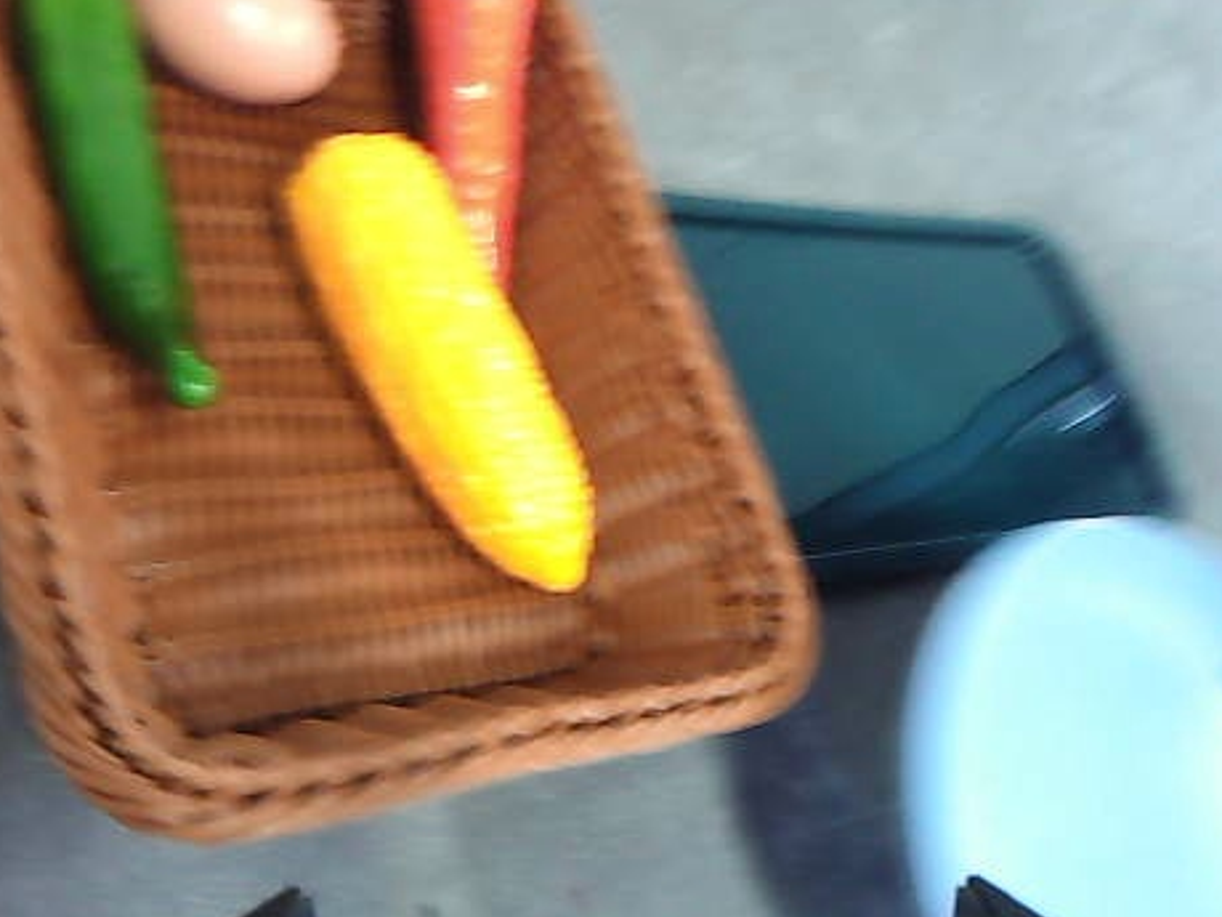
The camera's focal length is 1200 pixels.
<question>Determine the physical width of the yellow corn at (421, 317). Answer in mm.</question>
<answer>46 millimeters.</answer>
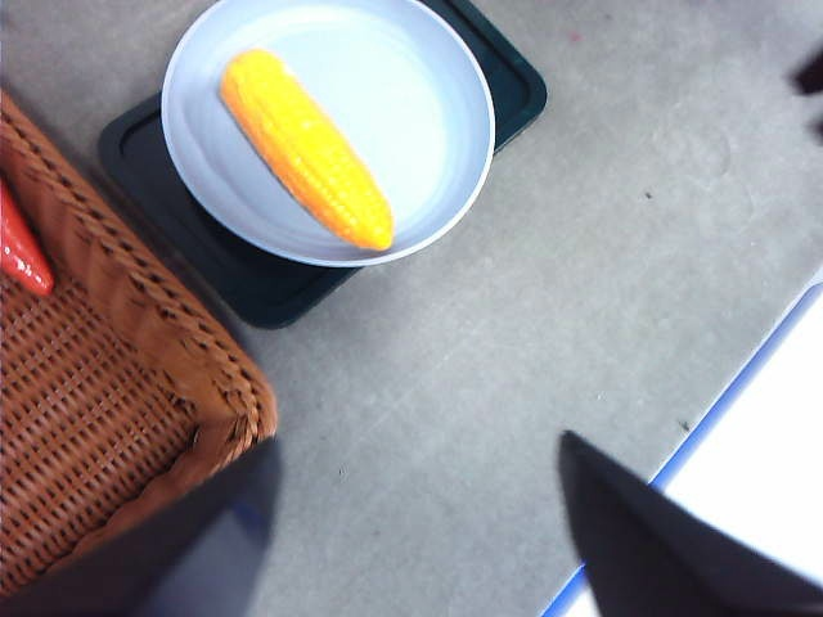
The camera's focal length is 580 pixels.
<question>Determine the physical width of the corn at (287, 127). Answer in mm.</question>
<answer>46 millimeters.</answer>
